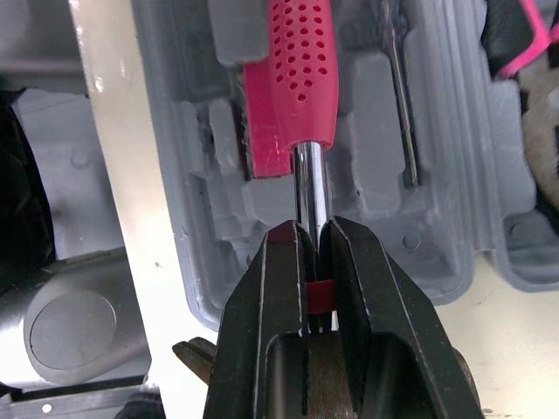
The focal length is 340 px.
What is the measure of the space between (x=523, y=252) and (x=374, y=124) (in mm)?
81

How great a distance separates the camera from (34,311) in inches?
9.35

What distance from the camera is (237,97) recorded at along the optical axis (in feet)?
0.464

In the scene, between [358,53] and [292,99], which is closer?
[292,99]

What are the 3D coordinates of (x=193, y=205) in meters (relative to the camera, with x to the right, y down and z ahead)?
(-0.037, -0.001, 0.148)

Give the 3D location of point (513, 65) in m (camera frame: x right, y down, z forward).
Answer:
(0.088, -0.053, 0.127)

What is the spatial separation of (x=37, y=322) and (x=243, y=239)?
189mm

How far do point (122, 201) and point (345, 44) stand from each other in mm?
124

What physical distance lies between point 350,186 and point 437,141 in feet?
0.125

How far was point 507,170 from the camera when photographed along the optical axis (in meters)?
0.133

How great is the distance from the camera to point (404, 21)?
13.2cm

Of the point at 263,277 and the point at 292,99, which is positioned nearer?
the point at 263,277

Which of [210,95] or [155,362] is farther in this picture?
[155,362]

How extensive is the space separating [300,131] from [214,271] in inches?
3.14

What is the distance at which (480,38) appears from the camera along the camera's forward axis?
12.7cm

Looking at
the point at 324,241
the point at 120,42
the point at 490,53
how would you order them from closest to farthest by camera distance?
the point at 324,241, the point at 490,53, the point at 120,42

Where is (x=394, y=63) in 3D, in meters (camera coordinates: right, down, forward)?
(0.046, -0.057, 0.135)

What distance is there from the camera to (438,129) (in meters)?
0.134

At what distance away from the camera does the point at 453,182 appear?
0.135 meters

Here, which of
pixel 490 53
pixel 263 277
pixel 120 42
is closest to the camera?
pixel 263 277

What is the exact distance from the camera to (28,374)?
25.0 cm

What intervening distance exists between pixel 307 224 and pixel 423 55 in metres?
0.088

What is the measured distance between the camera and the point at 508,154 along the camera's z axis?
132 mm
